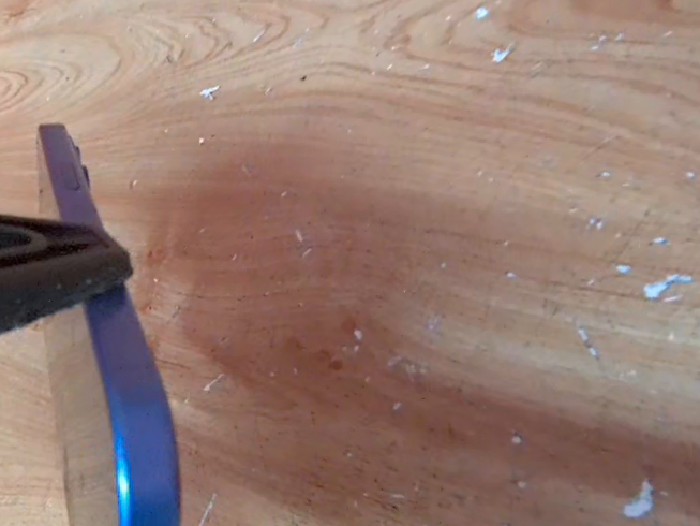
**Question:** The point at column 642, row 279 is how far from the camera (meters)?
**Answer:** Close to 0.184 m.

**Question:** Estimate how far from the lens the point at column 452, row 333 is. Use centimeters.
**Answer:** Estimated at 20.0 cm.

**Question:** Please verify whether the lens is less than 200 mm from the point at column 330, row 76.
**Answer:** no

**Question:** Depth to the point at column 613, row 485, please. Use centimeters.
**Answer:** 16.9 cm or so.

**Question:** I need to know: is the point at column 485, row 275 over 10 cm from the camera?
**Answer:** yes

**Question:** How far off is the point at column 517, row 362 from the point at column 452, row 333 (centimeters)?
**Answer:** I get 1.8 cm.

